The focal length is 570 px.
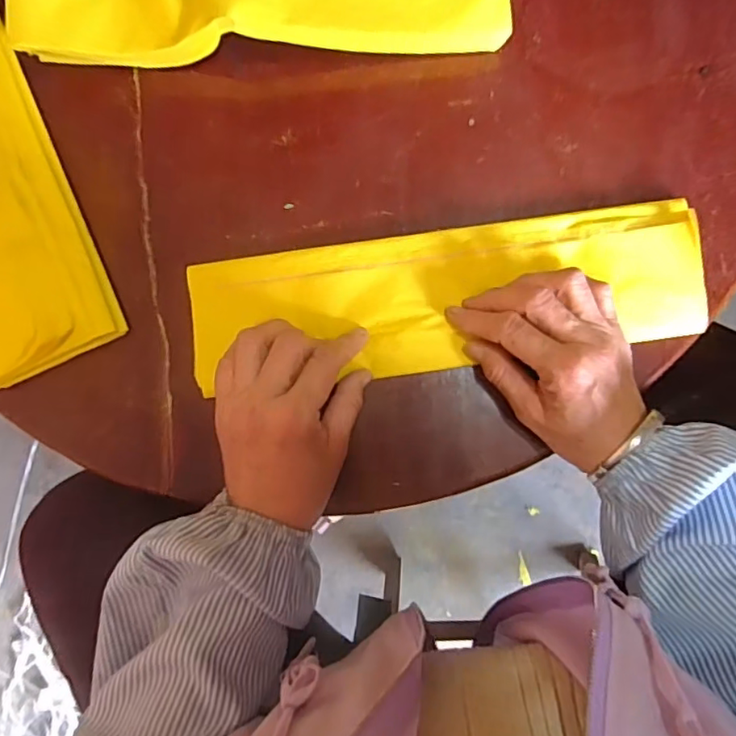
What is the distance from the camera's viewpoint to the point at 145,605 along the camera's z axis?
37.0 cm

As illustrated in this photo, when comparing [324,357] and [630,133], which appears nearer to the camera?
[324,357]

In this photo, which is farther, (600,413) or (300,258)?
(300,258)

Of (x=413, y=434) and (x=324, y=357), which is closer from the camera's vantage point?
(x=324, y=357)

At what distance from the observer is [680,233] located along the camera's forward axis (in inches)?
15.32

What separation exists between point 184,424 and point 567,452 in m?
0.27

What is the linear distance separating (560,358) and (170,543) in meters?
0.26

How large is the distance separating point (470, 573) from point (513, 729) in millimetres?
684

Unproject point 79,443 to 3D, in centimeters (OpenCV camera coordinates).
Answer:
(-21.7, 5.7, 42.6)

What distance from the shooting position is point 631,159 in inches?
16.25

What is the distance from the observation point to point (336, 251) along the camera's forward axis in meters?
0.41

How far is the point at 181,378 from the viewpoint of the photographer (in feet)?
1.39

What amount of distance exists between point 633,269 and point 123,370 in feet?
1.22

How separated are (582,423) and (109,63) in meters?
0.41

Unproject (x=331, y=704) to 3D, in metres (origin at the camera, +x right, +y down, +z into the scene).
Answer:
(-0.018, 0.168, 0.284)

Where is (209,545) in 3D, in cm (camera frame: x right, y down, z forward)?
(-9.3, 10.4, 33.4)

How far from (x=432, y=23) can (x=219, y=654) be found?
43.7cm

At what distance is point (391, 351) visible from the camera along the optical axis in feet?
1.33

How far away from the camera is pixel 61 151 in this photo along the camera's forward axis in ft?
1.40

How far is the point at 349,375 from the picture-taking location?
1.311 feet

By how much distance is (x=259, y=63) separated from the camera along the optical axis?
1.402ft
